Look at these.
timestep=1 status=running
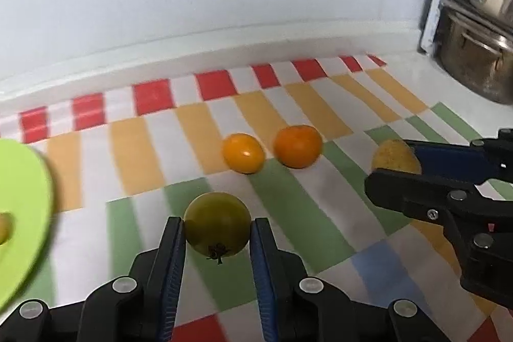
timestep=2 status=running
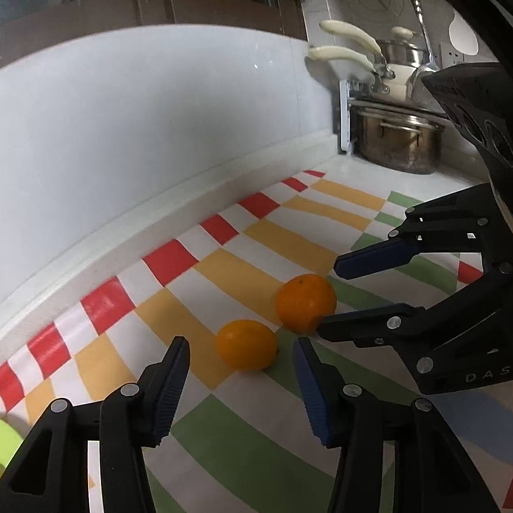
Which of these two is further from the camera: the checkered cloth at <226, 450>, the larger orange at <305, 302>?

The larger orange lies farther out.

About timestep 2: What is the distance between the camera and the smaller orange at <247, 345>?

14.1 centimetres or so.

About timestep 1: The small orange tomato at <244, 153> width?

It's about 3.8 centimetres across.

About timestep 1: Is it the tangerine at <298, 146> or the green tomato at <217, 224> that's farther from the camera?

The tangerine lies farther out.

